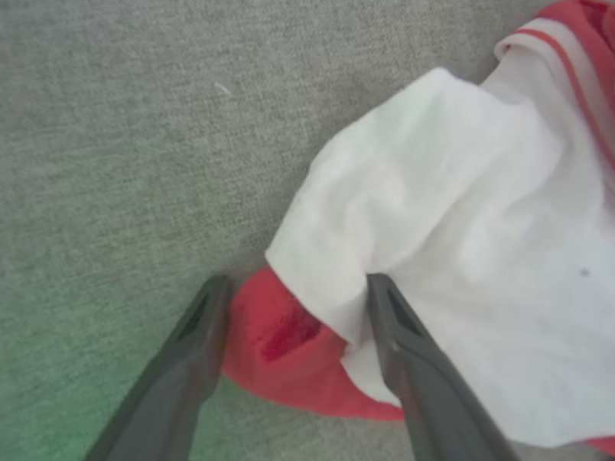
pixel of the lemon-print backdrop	no lemon-print backdrop visible
garment (x, y)	(x=489, y=248)
